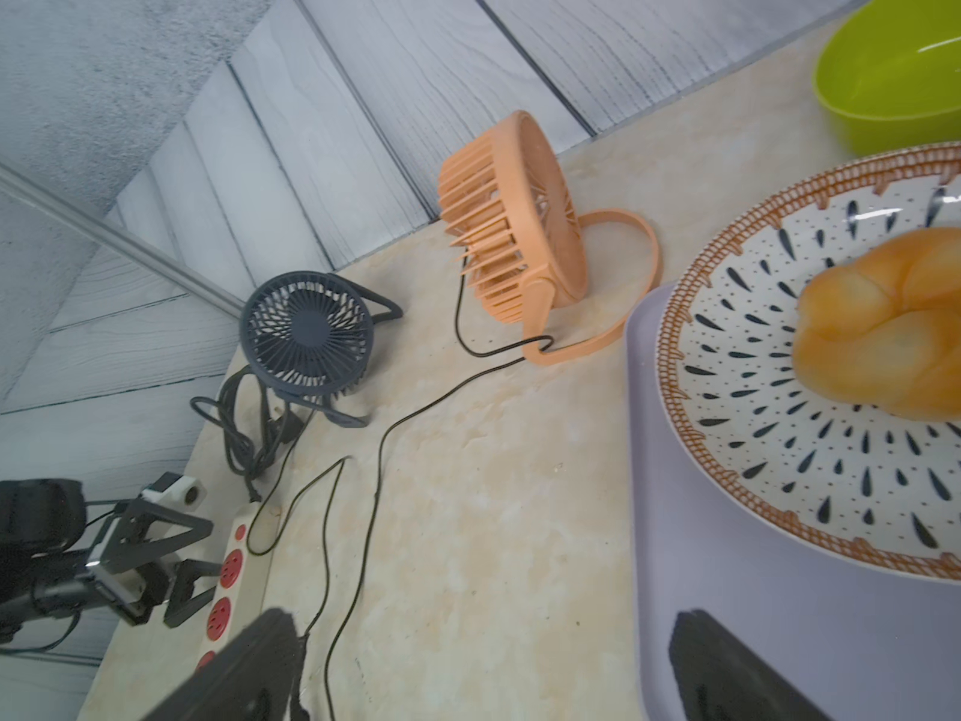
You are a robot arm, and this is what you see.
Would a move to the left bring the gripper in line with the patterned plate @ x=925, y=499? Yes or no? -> No
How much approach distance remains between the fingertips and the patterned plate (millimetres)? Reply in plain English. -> The patterned plate is 76 mm ahead.
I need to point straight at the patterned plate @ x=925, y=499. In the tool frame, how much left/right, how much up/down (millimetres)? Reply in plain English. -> Move 191 mm right and 32 mm down.
